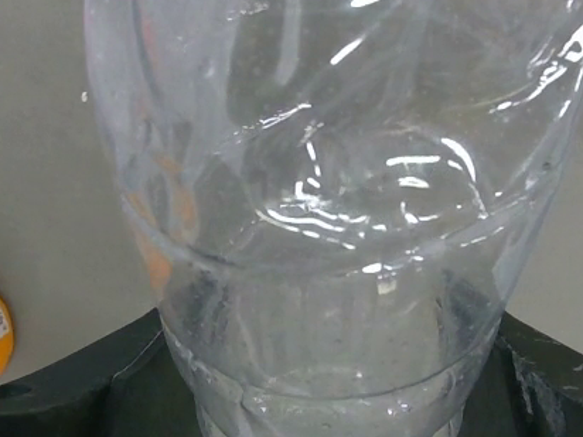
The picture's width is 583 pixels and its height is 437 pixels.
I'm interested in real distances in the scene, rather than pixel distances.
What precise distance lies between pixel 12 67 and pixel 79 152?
0.139 ft

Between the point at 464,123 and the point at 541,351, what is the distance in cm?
17.7

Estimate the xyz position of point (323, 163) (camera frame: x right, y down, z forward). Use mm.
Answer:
(15, -25, 250)

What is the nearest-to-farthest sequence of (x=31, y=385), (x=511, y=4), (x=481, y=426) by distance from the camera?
(x=31, y=385) < (x=481, y=426) < (x=511, y=4)

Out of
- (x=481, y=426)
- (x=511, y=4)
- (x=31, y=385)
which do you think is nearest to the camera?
(x=31, y=385)

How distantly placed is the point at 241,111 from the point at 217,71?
21 mm

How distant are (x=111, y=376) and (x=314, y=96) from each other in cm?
18.8

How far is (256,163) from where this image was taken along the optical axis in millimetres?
247

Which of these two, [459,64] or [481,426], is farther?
[459,64]

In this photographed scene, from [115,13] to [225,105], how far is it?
5.9 cm

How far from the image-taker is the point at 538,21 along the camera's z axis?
0.236 metres

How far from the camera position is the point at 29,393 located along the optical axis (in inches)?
3.09

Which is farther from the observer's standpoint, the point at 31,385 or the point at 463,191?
the point at 463,191

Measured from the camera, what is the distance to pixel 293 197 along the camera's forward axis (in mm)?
246

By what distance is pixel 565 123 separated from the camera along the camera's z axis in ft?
0.781

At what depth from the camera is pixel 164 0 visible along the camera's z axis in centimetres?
24.4

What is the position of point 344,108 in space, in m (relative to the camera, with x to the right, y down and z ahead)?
(0.024, -0.050, 0.252)

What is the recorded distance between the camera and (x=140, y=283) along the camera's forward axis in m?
0.249

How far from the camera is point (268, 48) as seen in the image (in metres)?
0.249

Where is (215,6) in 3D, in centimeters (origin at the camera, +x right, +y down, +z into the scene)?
(-3.3, -9.4, 24.6)

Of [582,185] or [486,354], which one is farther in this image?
[582,185]

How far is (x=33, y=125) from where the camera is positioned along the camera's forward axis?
0.235m

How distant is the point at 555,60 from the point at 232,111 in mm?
146
